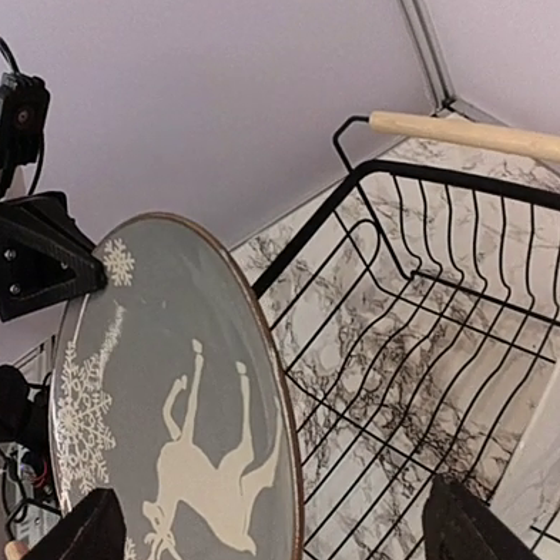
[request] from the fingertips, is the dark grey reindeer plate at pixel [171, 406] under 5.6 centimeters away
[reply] no
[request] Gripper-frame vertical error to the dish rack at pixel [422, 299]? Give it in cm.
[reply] down by 17.0 centimeters
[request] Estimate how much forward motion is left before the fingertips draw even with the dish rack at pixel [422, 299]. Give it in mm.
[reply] approx. 371 millimeters
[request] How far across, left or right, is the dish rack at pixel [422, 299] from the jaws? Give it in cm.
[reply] right by 16.6 centimeters
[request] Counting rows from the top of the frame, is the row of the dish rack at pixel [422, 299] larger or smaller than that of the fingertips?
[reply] smaller
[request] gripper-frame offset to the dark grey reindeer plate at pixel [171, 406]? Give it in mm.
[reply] left by 41 millimeters, down by 54 millimeters and forward by 90 millimeters
